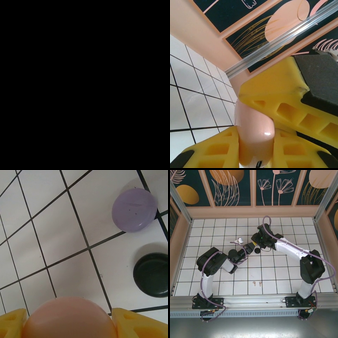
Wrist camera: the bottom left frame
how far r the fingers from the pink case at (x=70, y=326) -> About 0.018 meters
